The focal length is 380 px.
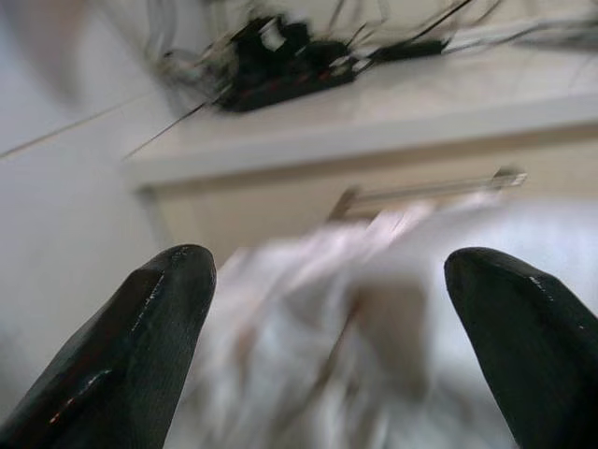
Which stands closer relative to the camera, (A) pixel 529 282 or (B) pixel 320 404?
(A) pixel 529 282

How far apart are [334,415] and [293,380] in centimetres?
2.6

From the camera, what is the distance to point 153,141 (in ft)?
1.485

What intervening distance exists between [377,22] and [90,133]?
2.147 ft

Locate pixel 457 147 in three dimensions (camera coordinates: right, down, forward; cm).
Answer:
(16.9, -8.5, 40.6)

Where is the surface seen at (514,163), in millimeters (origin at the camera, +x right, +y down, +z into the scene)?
(238, -70, 419)

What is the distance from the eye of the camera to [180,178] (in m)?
0.420

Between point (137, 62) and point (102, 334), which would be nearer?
point (102, 334)

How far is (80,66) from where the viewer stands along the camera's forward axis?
347 millimetres

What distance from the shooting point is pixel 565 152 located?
1.357ft

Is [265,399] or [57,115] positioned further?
[57,115]

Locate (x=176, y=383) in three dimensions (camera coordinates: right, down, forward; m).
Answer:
(-0.026, 0.032, 0.078)

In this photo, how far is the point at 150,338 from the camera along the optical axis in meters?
0.065

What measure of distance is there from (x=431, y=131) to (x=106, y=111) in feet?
1.093

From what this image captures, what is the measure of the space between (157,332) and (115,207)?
0.350m

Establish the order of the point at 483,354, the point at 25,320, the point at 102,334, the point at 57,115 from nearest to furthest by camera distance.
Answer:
1. the point at 102,334
2. the point at 483,354
3. the point at 25,320
4. the point at 57,115

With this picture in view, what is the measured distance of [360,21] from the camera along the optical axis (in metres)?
0.784

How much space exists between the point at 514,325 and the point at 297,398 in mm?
103

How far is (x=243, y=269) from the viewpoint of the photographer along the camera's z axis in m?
0.251

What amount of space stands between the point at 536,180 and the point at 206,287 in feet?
1.474

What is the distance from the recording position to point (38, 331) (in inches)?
10.54

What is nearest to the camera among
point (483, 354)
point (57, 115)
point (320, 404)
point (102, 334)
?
point (102, 334)

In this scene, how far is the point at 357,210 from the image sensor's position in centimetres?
44.4
